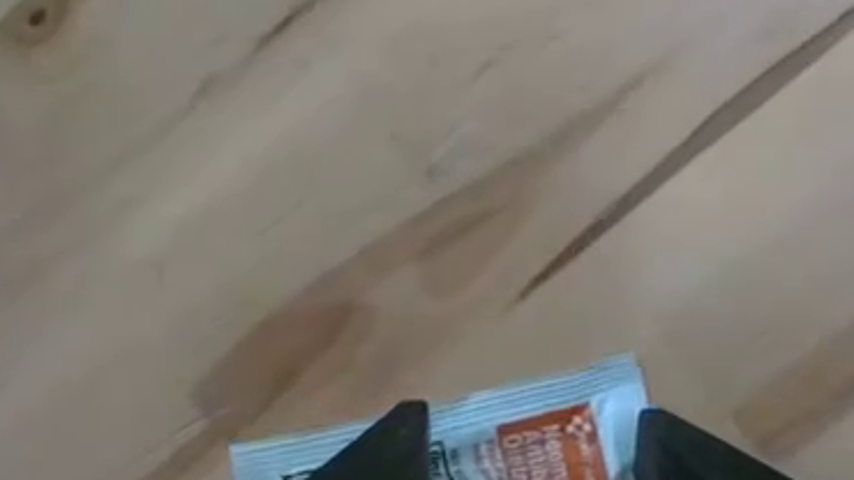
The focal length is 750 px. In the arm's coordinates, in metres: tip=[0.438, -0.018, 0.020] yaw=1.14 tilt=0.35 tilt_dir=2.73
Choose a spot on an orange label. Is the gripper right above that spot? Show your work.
Orange label: at (548, 444)
Going straight down, the gripper lands at: (542, 436)
Gap right in the image ≈ 0.000 m
Gap up in the image ≈ -0.001 m
Image right, in the arm's axes = (cos(yaw), sin(yaw)) = (cos(1.14), sin(1.14)) = (0.418, 0.909)
Image up, in the arm's axes = (-sin(yaw), cos(yaw)) = (-0.909, 0.418)
Move = gap right * image right + gap up * image up = 0.000 * (0.418, 0.909) + (-0.001) * (-0.909, 0.418) = (0.001, 0.000) m
Target = tip + move = (0.438, -0.018) + (0.001, 0.000) = (0.439, -0.018) m
Length of the move = sqrt(0.001^2 + 0.000^2) = 0.001 m
Lined up (within 0.02 m)? 0.001 < 0.02, so yes
